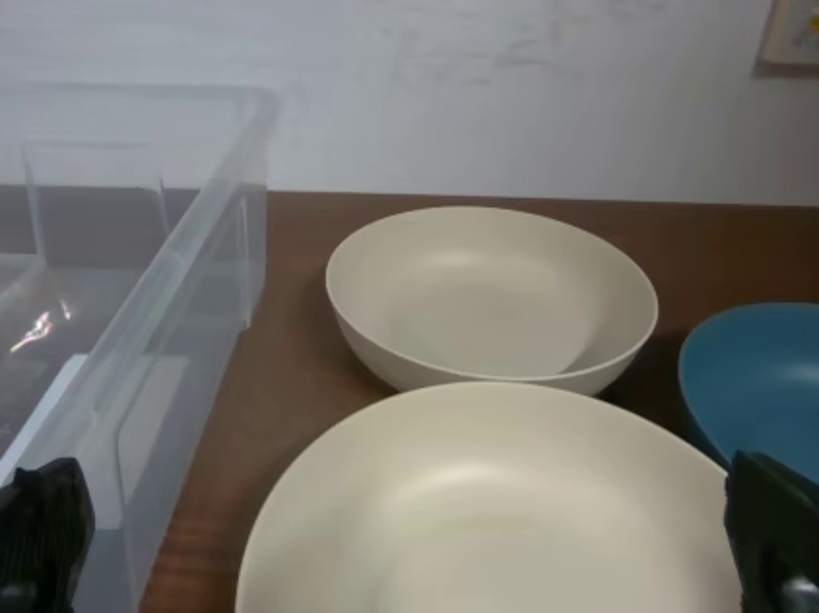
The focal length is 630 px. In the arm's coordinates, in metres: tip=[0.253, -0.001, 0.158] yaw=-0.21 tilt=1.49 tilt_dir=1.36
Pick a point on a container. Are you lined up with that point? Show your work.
Container: pixel (16, 311)
Spot straight below the gripper: below the image
Offset right in the image: about -0.250 m
Offset up in the image: about 0.286 m
Image right, in the arm's axes = (cos(yaw), sin(yaw)) = (cos(-0.21), sin(-0.21)) = (0.978, -0.208)
Image up, in the arm's axes = (-sin(yaw), cos(yaw)) = (0.208, 0.978)
Move = offset right * image right + offset up * image up = -0.250 * (0.978, -0.208) + 0.286 * (0.208, 0.978) = (-0.185, 0.332) m
New position = tip + move = (0.253, -0.001) + (-0.185, 0.332) = (0.068, 0.331) m
Distance to move = sqrt((-0.185)^2 + 0.332^2) = 0.380 m
Lined up (within 0.02 m)? 0.380 >= 0.02, so no
